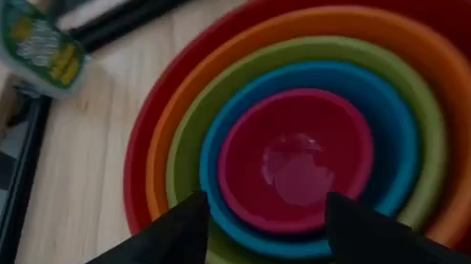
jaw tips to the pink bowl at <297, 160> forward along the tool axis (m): 0.131
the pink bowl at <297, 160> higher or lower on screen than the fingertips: higher
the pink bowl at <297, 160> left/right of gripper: right
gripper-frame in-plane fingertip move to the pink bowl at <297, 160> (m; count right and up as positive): 0.029, -0.033
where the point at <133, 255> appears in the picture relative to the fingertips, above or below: below
